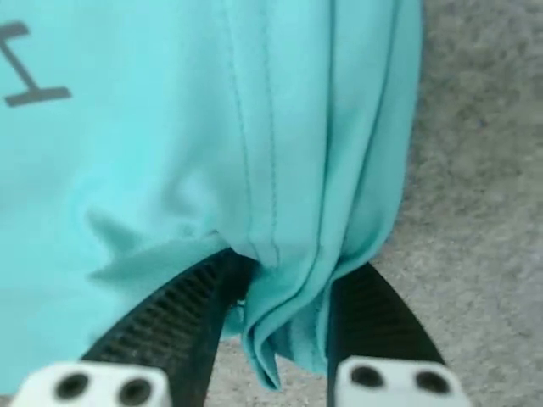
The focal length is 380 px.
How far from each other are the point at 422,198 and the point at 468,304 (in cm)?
4.8

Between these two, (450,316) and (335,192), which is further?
(450,316)

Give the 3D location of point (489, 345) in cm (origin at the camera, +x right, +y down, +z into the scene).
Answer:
(7.7, 5.2, 14.0)

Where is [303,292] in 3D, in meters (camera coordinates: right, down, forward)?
(0.007, 0.026, 0.112)

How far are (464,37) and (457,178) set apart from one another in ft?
0.117

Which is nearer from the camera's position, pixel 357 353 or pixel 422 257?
pixel 357 353

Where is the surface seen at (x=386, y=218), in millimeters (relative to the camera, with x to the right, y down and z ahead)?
(29, 4, 102)

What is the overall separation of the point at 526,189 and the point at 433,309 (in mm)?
50

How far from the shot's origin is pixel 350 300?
100mm

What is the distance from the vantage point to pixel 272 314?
11.8 cm

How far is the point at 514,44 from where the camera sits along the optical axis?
84 millimetres

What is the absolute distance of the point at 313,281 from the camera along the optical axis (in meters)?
0.109

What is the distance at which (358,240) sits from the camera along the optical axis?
0.350ft

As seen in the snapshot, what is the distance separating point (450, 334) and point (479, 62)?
0.095 m

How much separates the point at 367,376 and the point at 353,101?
5.8 cm

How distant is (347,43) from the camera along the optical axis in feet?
0.257

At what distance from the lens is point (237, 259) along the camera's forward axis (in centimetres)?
11.9

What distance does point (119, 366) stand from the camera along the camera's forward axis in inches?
3.09

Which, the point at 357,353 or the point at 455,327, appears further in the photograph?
the point at 455,327

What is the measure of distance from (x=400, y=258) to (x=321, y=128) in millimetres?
55

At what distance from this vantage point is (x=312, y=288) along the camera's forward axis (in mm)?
110
